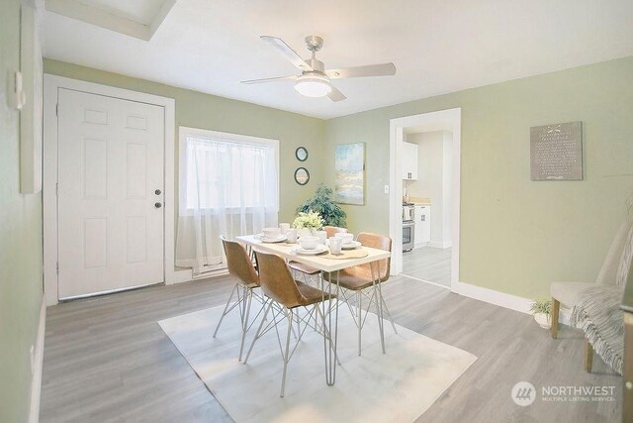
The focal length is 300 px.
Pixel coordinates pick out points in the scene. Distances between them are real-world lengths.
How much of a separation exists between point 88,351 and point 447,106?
4.18 meters

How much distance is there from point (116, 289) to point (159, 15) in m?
2.79

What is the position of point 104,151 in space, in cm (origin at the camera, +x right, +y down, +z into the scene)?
(-225, -64, 322)

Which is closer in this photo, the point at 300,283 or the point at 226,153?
the point at 300,283

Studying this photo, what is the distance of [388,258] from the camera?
7.44ft

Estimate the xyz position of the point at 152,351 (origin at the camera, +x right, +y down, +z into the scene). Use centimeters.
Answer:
(-119, 102, 222)

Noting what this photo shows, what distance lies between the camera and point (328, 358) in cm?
204

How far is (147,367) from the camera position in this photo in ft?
6.64

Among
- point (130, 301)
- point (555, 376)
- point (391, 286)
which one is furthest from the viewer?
point (391, 286)

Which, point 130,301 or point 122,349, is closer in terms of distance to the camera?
point 122,349

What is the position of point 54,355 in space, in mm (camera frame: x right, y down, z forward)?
(-1841, 1009, 2137)

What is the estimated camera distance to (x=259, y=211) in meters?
4.45

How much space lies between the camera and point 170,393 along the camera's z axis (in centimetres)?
177

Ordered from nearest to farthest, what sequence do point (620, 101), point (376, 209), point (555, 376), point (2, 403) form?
point (2, 403)
point (555, 376)
point (620, 101)
point (376, 209)

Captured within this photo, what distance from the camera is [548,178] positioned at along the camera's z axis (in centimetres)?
290

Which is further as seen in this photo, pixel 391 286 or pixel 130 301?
pixel 391 286

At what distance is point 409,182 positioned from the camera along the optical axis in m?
6.87

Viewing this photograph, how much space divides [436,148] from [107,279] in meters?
6.03

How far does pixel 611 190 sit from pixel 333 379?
9.18 feet

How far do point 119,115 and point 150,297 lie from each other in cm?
199

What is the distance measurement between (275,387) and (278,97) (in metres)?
3.37

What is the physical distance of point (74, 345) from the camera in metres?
2.28

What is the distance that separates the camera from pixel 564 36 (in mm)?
2260
